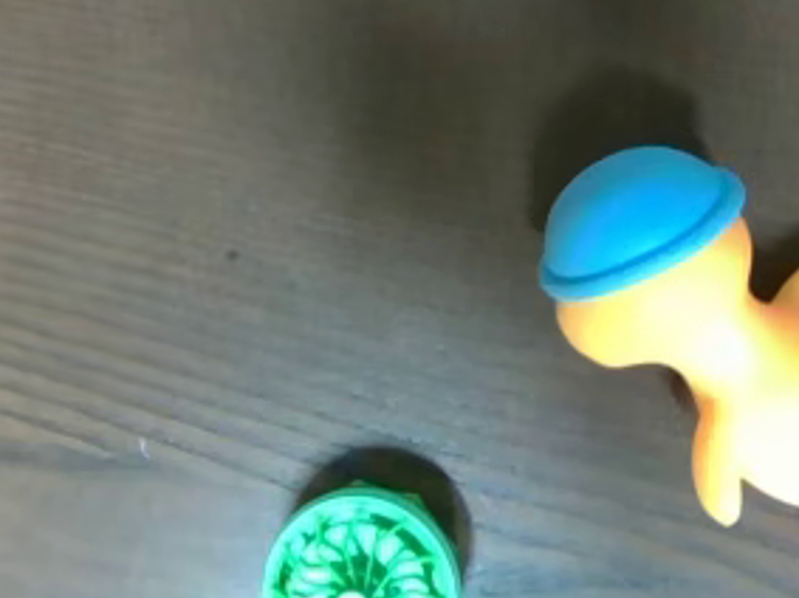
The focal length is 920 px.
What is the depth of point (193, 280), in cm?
27.6
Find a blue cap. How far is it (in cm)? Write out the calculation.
Pixel: (645, 210)
Edges: (543, 260), (724, 169)
Apparent size = √((724 - 543)² + (260 - 169)²) = 203 px
True size ≈ 4.8 cm
Distance from the camera = focal length · true size / apparent size = 920 · 4.8 / 203 = 21.8 cm
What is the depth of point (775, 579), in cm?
24.3
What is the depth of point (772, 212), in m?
0.257
